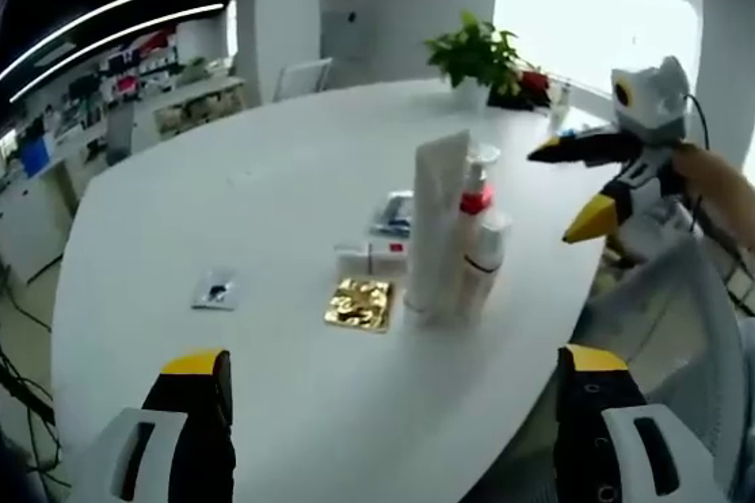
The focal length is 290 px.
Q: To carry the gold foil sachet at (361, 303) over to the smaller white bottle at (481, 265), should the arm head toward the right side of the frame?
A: yes
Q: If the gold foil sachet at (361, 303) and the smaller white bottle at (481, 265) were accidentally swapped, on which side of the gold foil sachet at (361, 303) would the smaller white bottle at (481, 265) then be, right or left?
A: left
